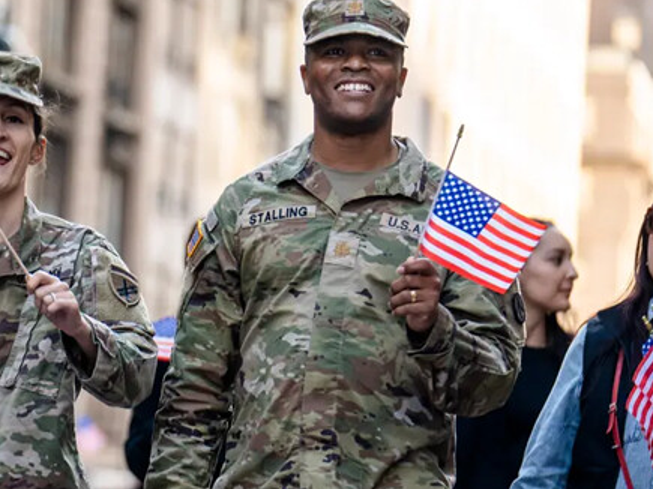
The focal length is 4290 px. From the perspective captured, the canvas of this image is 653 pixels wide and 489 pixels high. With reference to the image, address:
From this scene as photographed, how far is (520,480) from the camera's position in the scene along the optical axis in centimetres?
1368

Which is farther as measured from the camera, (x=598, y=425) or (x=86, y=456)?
(x=86, y=456)

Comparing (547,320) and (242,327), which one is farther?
(547,320)

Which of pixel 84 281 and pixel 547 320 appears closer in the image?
pixel 84 281

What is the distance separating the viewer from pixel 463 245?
11.8m

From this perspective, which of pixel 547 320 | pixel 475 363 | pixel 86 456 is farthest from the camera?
pixel 86 456

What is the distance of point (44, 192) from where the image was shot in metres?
79.7

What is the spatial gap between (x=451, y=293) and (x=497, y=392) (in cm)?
44

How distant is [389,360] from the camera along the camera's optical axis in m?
12.0

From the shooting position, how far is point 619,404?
13225 millimetres

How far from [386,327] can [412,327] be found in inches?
15.4

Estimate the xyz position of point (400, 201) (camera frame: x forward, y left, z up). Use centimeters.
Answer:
(1232, -21, 12)

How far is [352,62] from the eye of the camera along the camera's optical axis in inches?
483

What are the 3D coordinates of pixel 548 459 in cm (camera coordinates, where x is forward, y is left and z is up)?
(1352, -70, -68)

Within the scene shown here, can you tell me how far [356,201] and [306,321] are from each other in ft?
1.36

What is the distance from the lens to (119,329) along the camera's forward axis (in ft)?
41.5

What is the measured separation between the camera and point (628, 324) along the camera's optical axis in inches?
531

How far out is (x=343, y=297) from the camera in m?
12.0

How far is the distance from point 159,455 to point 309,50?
1255mm

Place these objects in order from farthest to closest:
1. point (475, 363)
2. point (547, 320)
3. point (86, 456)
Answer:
point (86, 456)
point (547, 320)
point (475, 363)

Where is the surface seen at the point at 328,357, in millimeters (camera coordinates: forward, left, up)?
(11961, -4, -316)

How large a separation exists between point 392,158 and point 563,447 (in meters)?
1.44

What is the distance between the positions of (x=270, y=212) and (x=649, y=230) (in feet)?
5.99
